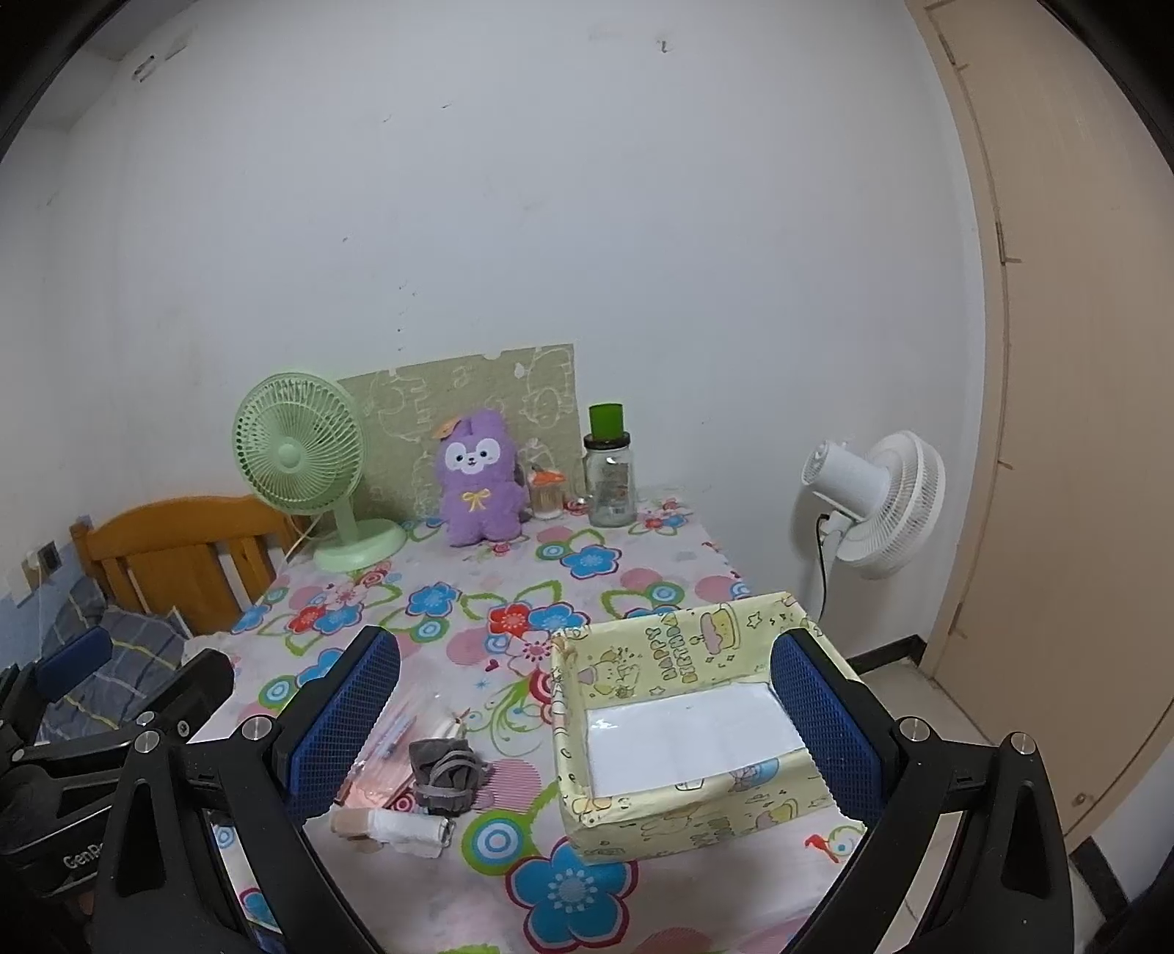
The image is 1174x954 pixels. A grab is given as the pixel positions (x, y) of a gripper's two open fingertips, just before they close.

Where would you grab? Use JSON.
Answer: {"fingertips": [[406, 770], [481, 793]]}

